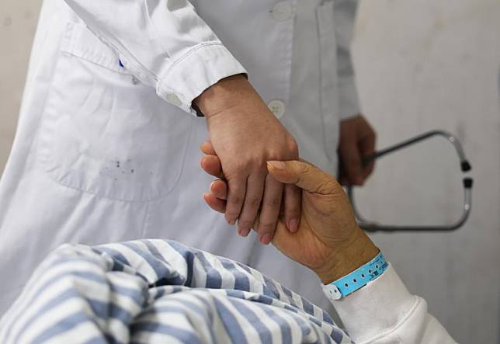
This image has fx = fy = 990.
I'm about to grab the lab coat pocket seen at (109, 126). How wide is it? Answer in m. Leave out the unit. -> 0.187
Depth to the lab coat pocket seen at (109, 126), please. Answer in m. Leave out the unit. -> 1.063
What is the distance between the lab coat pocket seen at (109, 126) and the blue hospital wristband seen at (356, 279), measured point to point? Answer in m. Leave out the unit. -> 0.316
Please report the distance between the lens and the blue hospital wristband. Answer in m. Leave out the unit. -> 0.952
